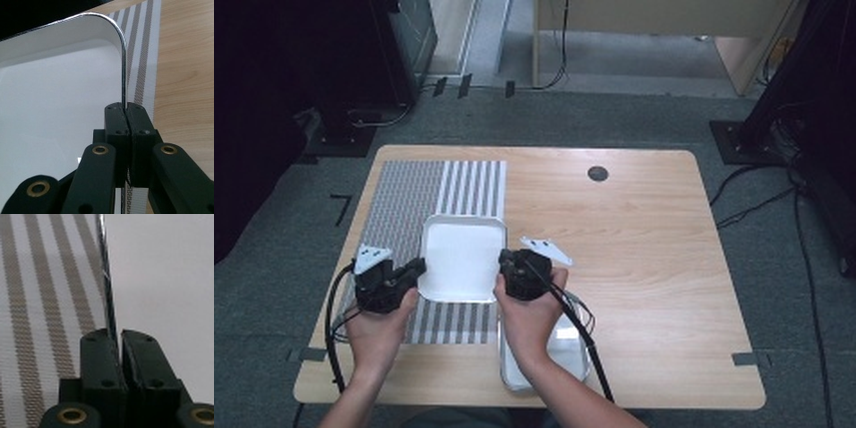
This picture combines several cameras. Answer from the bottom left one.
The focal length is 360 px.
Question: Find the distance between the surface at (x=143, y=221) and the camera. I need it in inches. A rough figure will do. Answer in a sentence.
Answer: The surface at (x=143, y=221) lies at roughly 7 in from the camera.

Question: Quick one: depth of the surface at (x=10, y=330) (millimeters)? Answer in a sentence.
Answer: From the lens, the surface at (x=10, y=330) is about 223 mm away.

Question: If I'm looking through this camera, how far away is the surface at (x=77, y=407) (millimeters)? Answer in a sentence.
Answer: The z-distance from the camera to the surface at (x=77, y=407) is 72 mm.

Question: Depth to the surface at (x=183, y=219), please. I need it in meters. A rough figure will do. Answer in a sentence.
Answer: The estimated depth of the surface at (x=183, y=219) from the camera is 0.18 m.

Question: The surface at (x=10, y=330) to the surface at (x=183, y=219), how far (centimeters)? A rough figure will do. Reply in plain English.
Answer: Straight-line distance, the surface at (x=10, y=330) to the surface at (x=183, y=219): 12 cm.

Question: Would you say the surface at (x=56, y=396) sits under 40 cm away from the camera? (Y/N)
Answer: Y.

